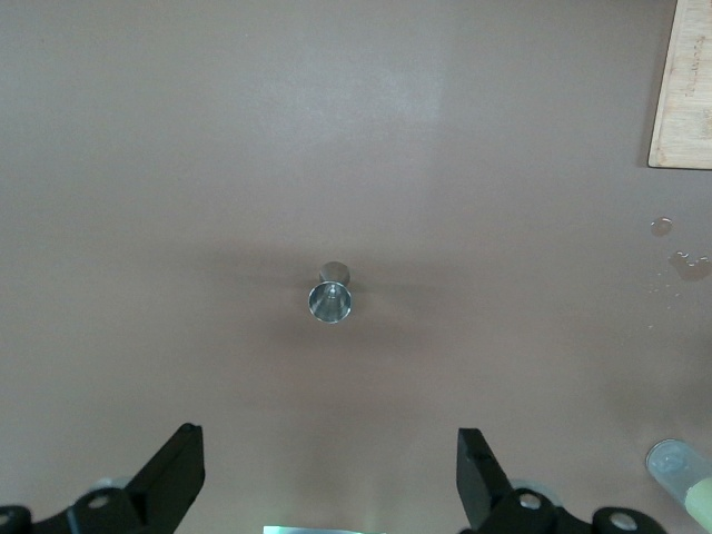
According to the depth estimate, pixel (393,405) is 64cm from the camera.
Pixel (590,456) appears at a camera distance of 67cm.
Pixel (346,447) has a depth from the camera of 65cm.
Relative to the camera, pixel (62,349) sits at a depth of 60cm.
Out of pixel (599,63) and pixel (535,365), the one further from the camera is pixel (535,365).
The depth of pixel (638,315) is 62cm.
